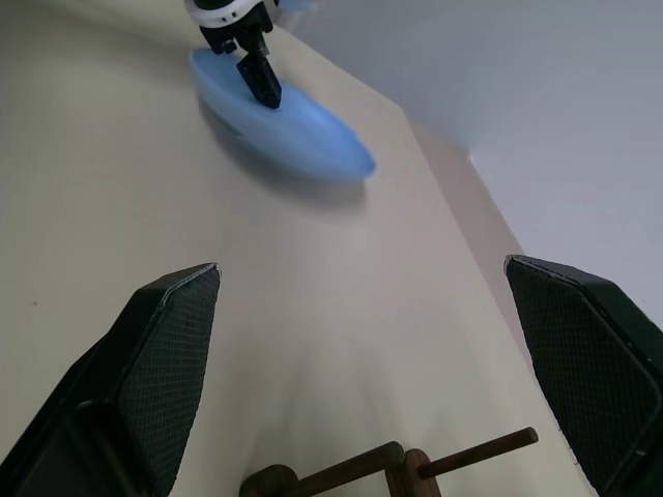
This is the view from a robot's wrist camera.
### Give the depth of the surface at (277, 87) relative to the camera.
About 0.395 m from the camera.

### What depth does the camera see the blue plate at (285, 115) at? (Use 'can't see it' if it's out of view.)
Roughly 0.431 m from the viewpoint.

